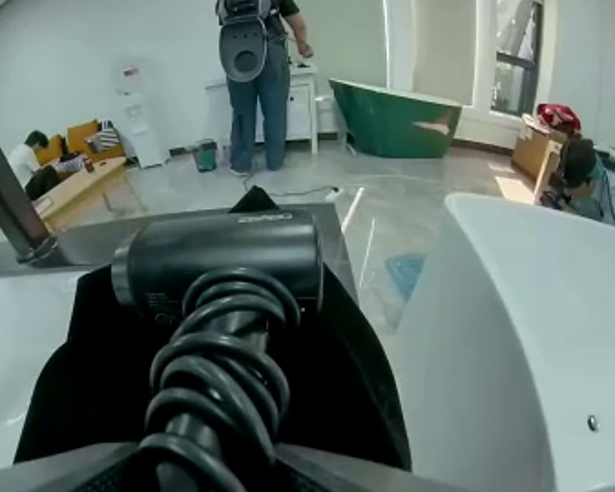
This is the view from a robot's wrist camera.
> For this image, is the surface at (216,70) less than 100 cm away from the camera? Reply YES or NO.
NO.
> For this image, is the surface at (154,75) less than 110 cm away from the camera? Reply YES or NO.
NO.
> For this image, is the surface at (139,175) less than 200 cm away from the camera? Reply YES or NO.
NO.
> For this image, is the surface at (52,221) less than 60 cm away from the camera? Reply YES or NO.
NO.
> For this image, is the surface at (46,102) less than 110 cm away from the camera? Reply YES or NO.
NO.
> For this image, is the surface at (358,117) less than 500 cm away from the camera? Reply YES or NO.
YES.
